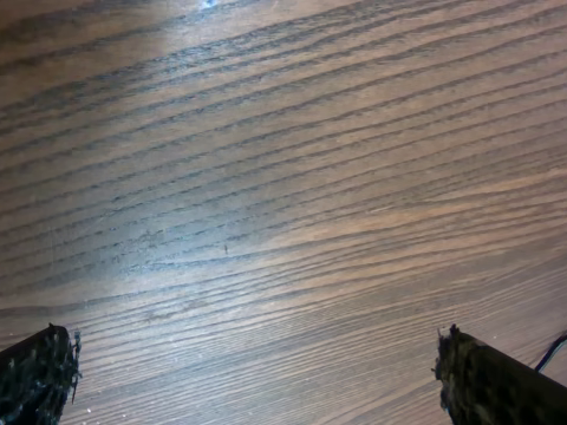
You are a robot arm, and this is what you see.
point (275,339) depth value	0.221 m
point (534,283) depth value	0.285 m
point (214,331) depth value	0.202 m
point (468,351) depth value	0.089 m
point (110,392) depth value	0.198 m
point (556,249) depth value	0.273 m
